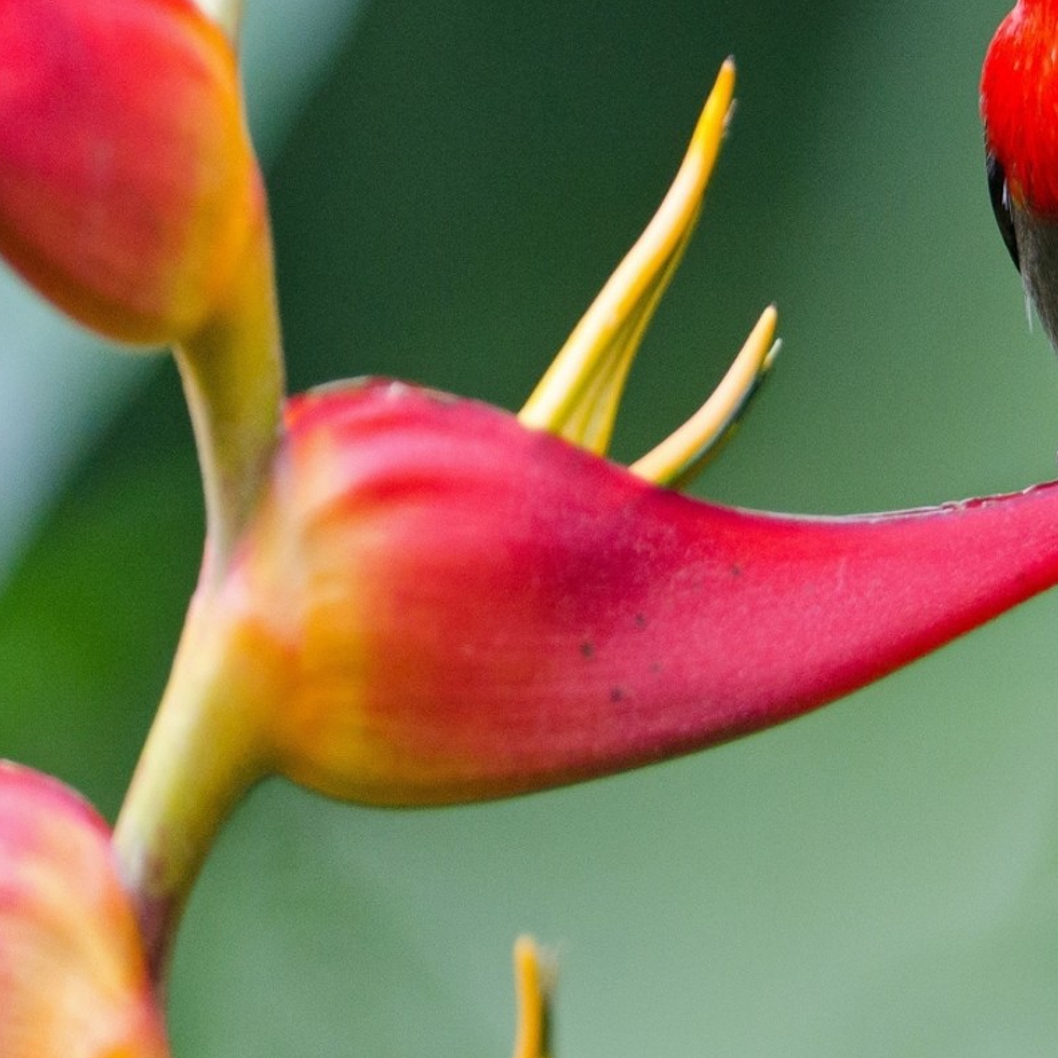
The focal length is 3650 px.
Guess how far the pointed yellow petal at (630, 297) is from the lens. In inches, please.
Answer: 14.0
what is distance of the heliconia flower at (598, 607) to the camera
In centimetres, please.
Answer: 33.6
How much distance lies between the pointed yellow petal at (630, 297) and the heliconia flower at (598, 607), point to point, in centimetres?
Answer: 3.5
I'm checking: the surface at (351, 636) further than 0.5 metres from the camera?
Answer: Nope.
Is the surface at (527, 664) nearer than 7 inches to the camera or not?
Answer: Nope.
